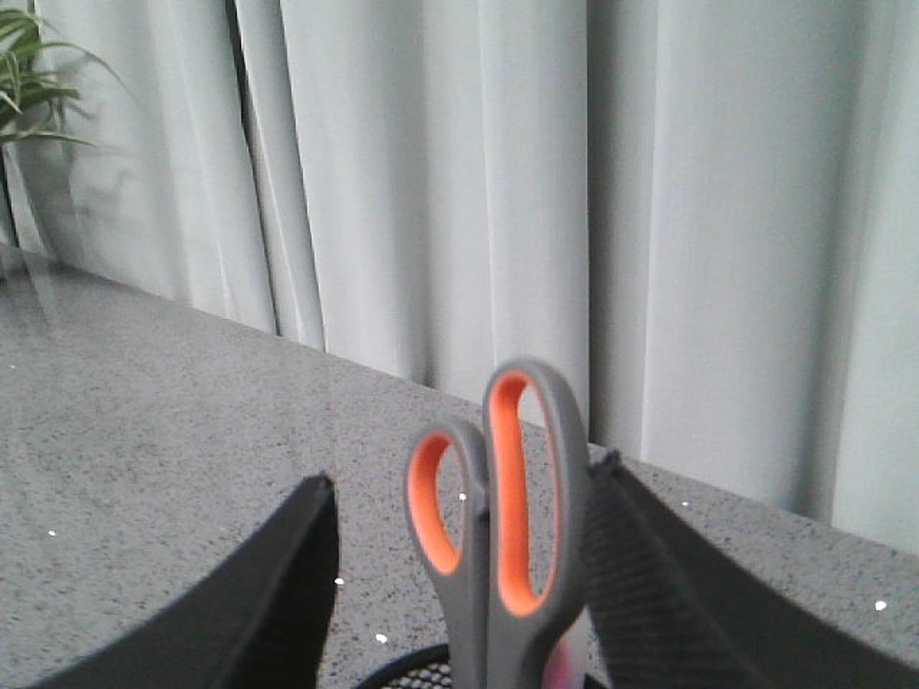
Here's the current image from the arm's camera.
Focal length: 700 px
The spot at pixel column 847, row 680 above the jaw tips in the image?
No.

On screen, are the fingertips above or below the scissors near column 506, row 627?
Above.

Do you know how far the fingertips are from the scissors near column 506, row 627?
~3.0 inches.

